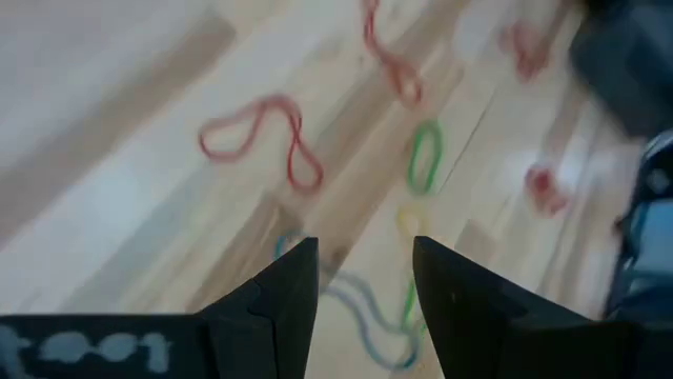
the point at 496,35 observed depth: 0.420 metres
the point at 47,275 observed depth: 0.194 metres
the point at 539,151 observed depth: 0.417 metres
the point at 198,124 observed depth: 0.245 metres
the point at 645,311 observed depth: 0.405 metres
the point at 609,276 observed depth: 0.437 metres
